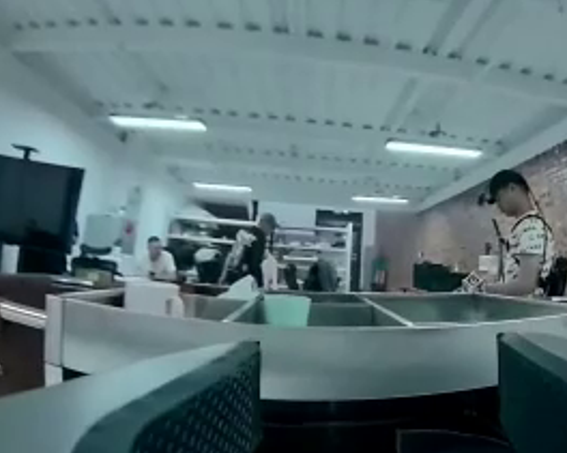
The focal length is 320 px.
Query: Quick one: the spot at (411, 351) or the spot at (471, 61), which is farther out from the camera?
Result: the spot at (471, 61)
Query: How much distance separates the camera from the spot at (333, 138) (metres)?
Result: 4.33 metres
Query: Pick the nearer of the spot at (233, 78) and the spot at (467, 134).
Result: the spot at (233, 78)
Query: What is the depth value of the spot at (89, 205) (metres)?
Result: 4.56 metres
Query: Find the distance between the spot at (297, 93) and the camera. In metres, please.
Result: 3.55 metres
